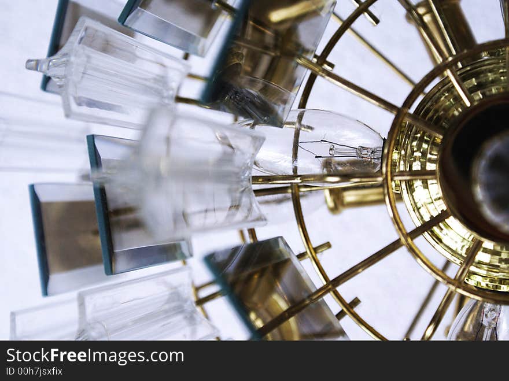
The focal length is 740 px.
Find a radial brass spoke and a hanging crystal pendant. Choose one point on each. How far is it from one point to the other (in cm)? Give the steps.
Radial brass spoke: at (348, 274), depth ≈ 38.1 cm
Hanging crystal pendant: at (190, 176), depth ≈ 31.4 cm
Gap in the image plane ≈ 9.1 cm
Depth gap = 38.1 − 31.4 = 6.7 cm
Distance = √(gap in the image plane² + depth gap²) = √(9.1² + 6.7²) = 11.3 cm
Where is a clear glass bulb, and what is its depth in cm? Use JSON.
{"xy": [318, 145], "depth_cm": 40.7}
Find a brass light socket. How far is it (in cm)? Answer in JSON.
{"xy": [353, 196], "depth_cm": 49.3}
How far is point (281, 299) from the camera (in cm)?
38.8
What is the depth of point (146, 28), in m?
0.386
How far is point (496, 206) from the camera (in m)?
0.323
